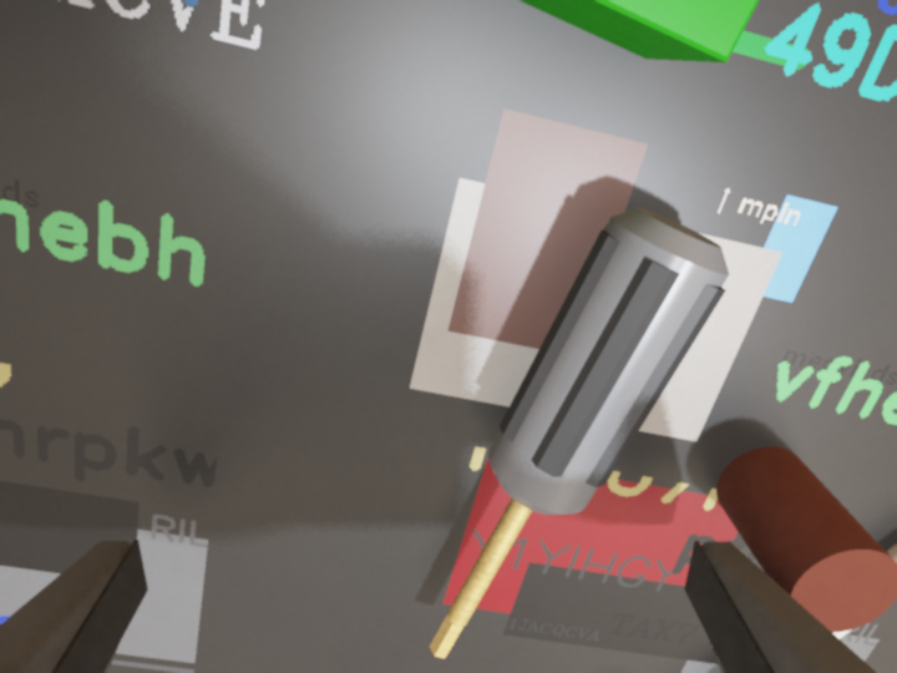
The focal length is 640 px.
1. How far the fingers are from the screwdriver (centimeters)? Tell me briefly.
The screwdriver is located 5.0cm from the end effector's fingertips.
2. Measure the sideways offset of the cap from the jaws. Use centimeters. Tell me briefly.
The off-center distance of the cap from the gripper centerline is 6.5cm right.
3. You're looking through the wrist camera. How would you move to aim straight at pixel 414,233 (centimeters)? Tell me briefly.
Lining up the fingers on pixel 414,233 means moving them 0.0cm left and 6.0cm up.
